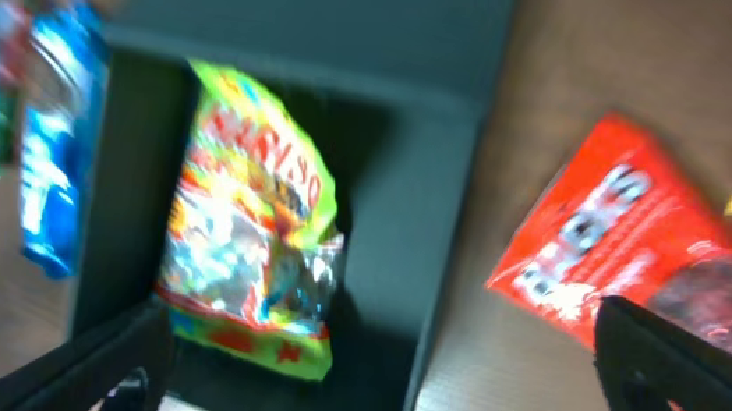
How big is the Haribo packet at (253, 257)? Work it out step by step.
Physical size ≈ 15.9 cm
Edge pixels: (239, 355), (278, 100)
Size in pixels = √((278 - 239)² + (355 - 100)²) = 258 px
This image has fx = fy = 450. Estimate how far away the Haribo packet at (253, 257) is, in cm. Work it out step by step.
Distance = focal length · physical size / size in pixels = 450 · 15.9 / 258 = 27.7 cm
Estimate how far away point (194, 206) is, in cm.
28.3
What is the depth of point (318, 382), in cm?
27.9
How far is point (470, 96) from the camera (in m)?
0.199
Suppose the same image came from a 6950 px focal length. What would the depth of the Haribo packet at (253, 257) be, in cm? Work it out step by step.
Distance = focal length · physical size / size in pixels = 6950 · 15.9 / 258 = 428.3 cm
